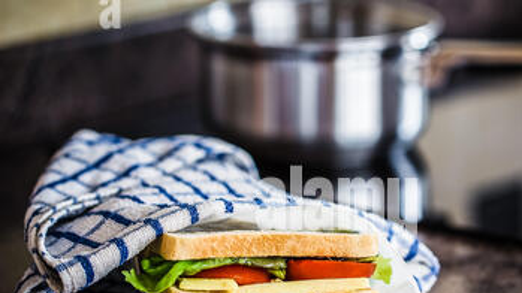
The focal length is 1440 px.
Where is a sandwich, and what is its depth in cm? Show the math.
Location: (261, 272)
Edge pixels: (123, 272), (389, 272)
Apparent span = 389 - 123 = 266 px
Actual span ~ 14.5 cm
Depth = focal length * actual span / apparent span = 1440 * 14.5 / 266 = 78.5 cm
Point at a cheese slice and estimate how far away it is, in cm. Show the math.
Location: (302, 287)
Edge pixels: (237, 292), (368, 283)
Apparent span = sqrt((368 - 237)**2 + (292 - 283)**2) = 131 px
Actual span ~ 7.2 cm
Depth = focal length * actual span / apparent span = 1440 * 7.2 / 131 = 79.1 cm
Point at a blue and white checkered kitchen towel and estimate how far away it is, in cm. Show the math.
Location: (123, 223)
Edge pixels: (27, 232), (431, 283)
Apparent span = sqrt((431 - 27)**2 + (283 - 232)**2) = 407 px
Actual span ~ 23.1 cm
Depth = focal length * actual span / apparent span = 1440 * 23.1 / 407 = 81.7 cm
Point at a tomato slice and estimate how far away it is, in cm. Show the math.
Location: (328, 269)
Edge pixels: (287, 269), (374, 269)
Apparent span = 374 - 287 = 87 px
Actual span ~ 4.8 cm
Depth = focal length * actual span / apparent span = 1440 * 4.8 / 87 = 79.4 cm
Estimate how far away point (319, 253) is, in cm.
79.2
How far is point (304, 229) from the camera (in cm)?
80.2
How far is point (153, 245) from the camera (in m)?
0.796
